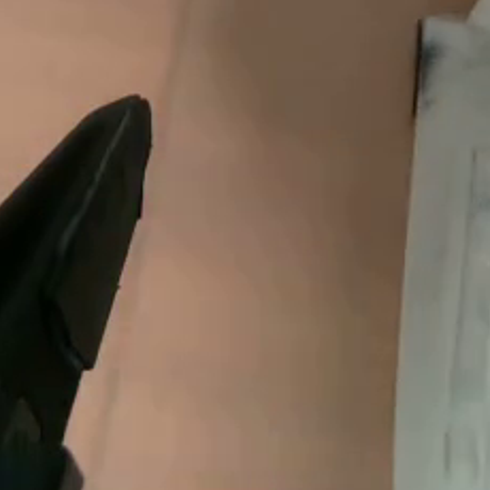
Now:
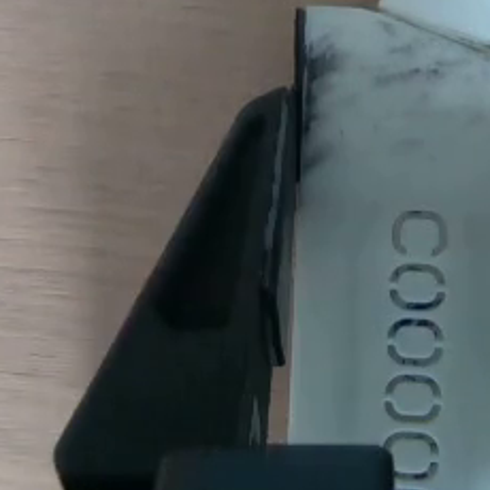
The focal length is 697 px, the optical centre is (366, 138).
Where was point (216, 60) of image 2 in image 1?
[360, 56]
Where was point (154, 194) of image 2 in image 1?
[316, 138]
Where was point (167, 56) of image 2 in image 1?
[329, 51]
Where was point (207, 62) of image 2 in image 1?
[355, 57]
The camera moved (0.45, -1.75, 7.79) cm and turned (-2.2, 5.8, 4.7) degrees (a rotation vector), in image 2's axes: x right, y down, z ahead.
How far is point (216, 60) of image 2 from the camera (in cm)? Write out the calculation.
Same point in image 1: (360, 56)
Lens distortion: small
Without the rotation = (360, 56) rotated by (2.2, -5.8, -4.7) degrees = (281, 32)
Shift in x = 281 - 216 = 65 px
Pixels from centre = 281 - 366 = -85 px
Depth = (focal length × move right - pixels from centre × move ahead) / shift = (697 × 0.45 - (-85) × 7.79) / 65 = (313.65 - (-662.15)) / 65 = 975.8 / 65 = 15.0 cm
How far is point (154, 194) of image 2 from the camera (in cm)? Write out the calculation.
Same point in image 1: (316, 138)
Lens distortion: small
Without the rotation = (316, 138) rotated by (2.2, -5.8, -4.7) degrees = (243, 118)
Shift in x = 243 - 154 = 89 px
Pixels from centre = 243 - 366 = -123 px
Depth = (focal length × move right - pixels from centre × move ahead) / shift = (697 × 0.45 - (-123) × 7.79) / 89 = (313.65 - (-958.17)) / 89 = 1271.82 / 89 = 14.3 cm
